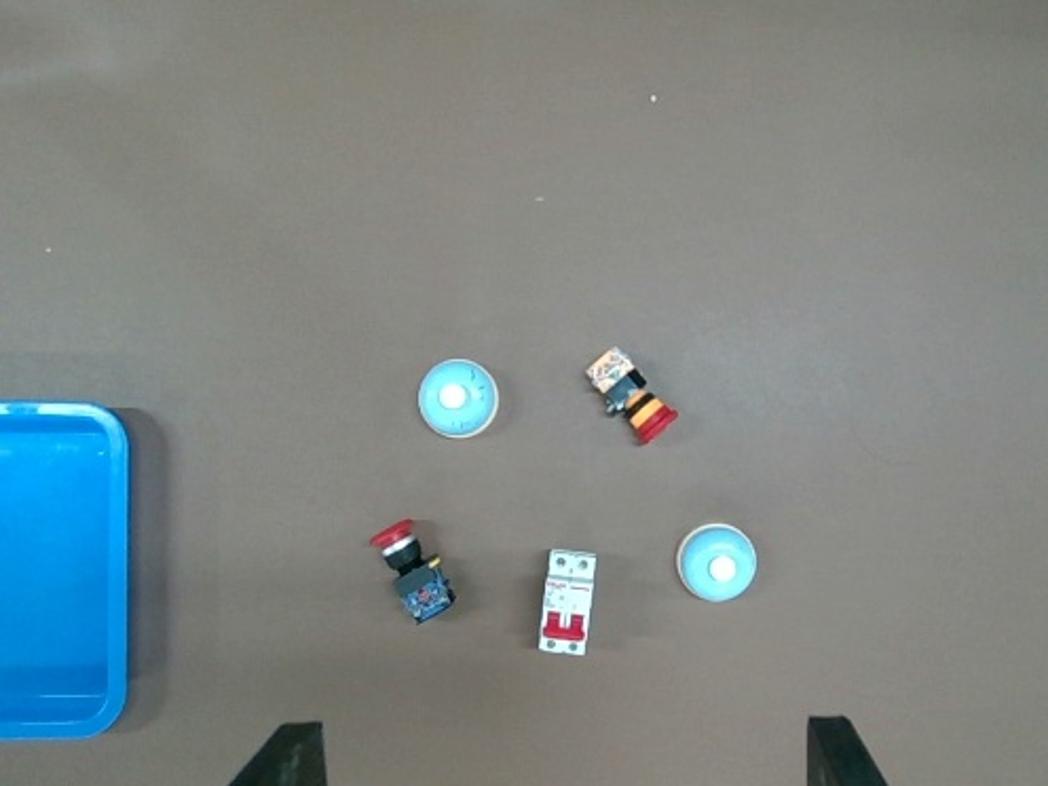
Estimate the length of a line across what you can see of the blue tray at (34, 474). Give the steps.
Real size: about 26.0 cm
Edges: (33, 404), (33, 738)
Apparent size = 738 - 404 = 334 px
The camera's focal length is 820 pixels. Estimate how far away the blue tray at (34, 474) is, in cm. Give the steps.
Distance = focal length * real size / apparent size = 820 * 26.0 / 334 = 63.8 cm
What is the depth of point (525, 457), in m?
0.676
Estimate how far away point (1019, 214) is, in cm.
69.0
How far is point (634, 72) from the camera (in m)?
0.682
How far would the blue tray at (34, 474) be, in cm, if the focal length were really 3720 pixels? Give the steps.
Distance = focal length * real size / apparent size = 3720 * 26.0 / 334 = 289.6 cm
